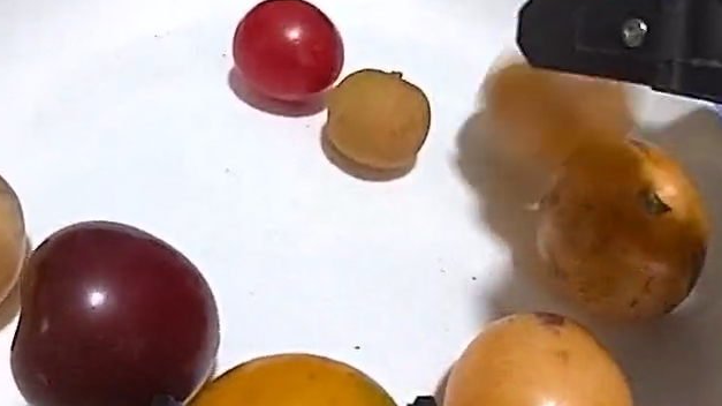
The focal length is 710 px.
To guard the dark red plum against a sideways collision with the small brown fruit seen at x=375, y=121, on which side of the dark red plum should a bumper go, right or left?
(A) right
(B) left
(A) right
Suppose a light puff of air blows the dark red plum slightly toward the camera's right. Do the dark red plum and the cherry tomato seen at x=286, y=50 end up closer together or further apart?
(A) further apart
(B) closer together
(B) closer together
If you scatter-plot the objects' pixel coordinates on matplotlib's default y-up axes without inverting them, which of the dark red plum or the cherry tomato seen at x=286, y=50 is plotted lower?
(A) the cherry tomato
(B) the dark red plum
(A) the cherry tomato
